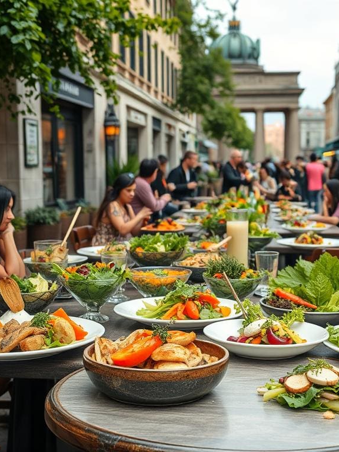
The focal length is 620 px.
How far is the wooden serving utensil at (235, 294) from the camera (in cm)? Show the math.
Edges: (222, 272), (246, 316)
True size ≈ 18.8 cm
Size in pixels = sqrt((246 - 222)^2 + (316 - 272)^2) = 50 px
Distance from the camera = focal length * true size / size in pixels = 620 * 18.8 / 50 = 233.1 cm
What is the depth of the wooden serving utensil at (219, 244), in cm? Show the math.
Edges: (208, 250), (231, 237)
True size ≈ 16.2 cm
Size in pixels = sqrt((231 - 208)^2 + (250 - 237)^2) = 26 px
Distance from the camera = focal length * true size / size in pixels = 620 * 16.2 / 26 = 386.3 cm
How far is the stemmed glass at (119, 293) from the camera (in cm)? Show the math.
Edges: (114, 251), (115, 304)
True size ≈ 27.6 cm
Size in pixels = sqrt((115 - 114)^2 + (304 - 251)^2) = 53 px
Distance from the camera = focal length * true size / size in pixels = 620 * 27.6 / 53 = 322.9 cm
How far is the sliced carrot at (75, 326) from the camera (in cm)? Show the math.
Edges: (55, 310), (84, 338)
True size ≈ 15.7 cm
Size in pixels = sqrt((84 - 55)^2 + (338 - 310)^2) = 40 px
Distance from the camera = focal length * true size / size in pixels = 620 * 15.7 / 40 = 243.3 cm
